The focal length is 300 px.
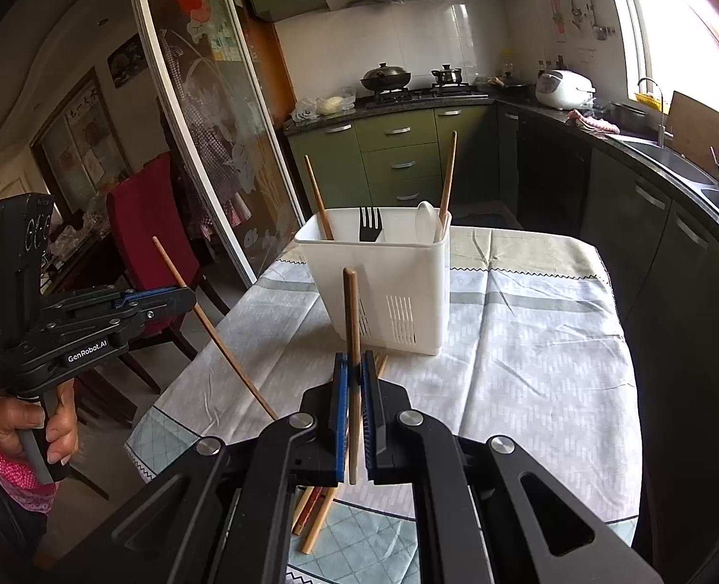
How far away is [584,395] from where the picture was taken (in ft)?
0.78

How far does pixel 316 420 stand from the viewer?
0.263 feet

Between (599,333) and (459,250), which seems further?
(459,250)

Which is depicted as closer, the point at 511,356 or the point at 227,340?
the point at 511,356

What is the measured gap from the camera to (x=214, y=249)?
2.06 metres

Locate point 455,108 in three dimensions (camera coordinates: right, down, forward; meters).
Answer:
(0.558, -1.051, 1.392)

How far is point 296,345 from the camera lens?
0.39 meters

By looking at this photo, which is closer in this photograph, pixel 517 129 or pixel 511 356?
pixel 511 356

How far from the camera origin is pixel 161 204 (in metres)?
0.94

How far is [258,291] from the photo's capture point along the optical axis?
1.634 feet

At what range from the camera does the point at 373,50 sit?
1.56 m

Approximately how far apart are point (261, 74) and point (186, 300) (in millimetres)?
1715

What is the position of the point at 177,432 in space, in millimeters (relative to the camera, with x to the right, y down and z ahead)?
(-241, 188, 307)

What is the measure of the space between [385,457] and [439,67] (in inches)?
92.14

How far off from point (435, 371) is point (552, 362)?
0.14 m

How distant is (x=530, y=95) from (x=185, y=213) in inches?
82.88

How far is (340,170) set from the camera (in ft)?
5.56

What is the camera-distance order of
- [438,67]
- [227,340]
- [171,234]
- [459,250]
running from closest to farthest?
1. [227,340]
2. [459,250]
3. [171,234]
4. [438,67]

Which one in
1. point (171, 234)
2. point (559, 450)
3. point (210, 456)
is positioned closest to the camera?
point (210, 456)

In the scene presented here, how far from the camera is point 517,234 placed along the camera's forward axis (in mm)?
466

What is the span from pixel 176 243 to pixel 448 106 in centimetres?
158.7

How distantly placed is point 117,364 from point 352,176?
6.820 feet

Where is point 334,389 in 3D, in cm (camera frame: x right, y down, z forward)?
(-0.8, 3.3, 9.6)
